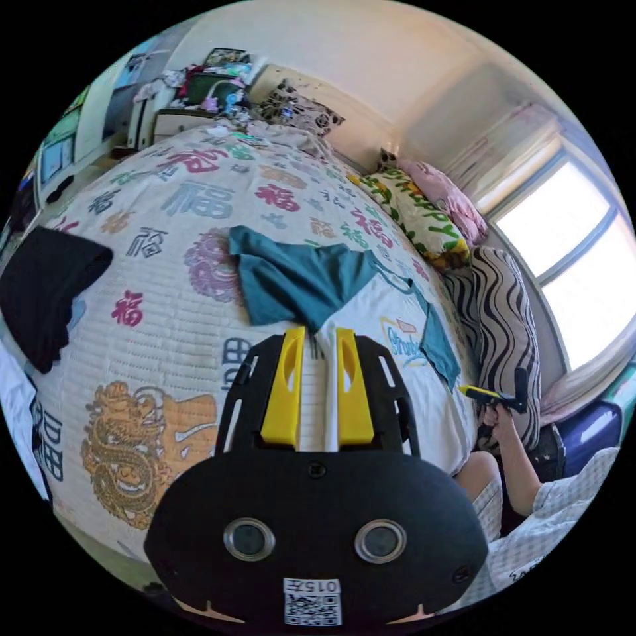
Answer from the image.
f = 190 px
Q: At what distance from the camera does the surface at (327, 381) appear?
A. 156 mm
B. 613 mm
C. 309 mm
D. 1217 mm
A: C. 309 mm
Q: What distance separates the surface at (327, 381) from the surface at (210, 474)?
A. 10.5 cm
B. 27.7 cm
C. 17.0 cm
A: B. 27.7 cm
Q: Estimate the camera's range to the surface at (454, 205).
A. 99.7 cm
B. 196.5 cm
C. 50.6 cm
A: A. 99.7 cm
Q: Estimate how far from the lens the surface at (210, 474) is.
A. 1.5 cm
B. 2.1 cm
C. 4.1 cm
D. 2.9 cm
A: C. 4.1 cm
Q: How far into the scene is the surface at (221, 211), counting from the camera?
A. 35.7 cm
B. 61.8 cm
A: A. 35.7 cm
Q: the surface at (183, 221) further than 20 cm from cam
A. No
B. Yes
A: B. Yes
